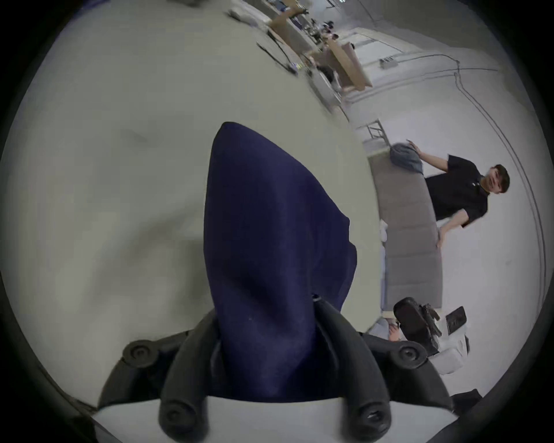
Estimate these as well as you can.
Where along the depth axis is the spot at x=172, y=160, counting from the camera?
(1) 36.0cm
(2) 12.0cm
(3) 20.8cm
2
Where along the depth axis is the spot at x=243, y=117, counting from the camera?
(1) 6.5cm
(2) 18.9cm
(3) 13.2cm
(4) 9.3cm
2
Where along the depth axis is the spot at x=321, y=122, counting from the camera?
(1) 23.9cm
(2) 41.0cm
2
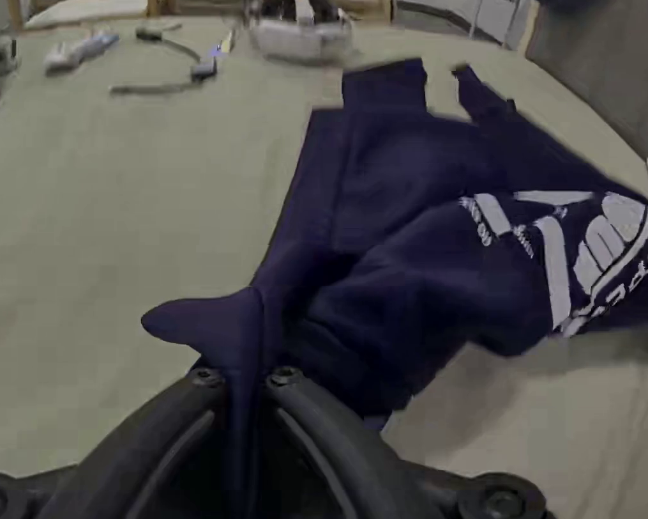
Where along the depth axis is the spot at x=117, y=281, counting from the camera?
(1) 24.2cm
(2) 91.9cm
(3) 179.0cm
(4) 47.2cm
1
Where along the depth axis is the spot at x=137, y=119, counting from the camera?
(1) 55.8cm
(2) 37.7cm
2
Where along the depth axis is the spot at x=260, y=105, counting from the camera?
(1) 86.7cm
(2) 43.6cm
2
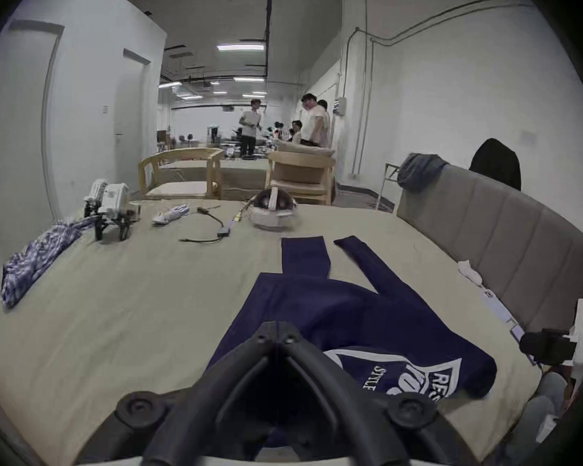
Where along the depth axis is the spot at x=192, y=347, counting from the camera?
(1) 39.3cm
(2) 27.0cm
2
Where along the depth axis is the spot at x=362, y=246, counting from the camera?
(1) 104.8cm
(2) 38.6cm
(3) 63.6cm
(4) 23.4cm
3
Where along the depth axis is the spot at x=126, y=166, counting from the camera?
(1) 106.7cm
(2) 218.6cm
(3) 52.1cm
2
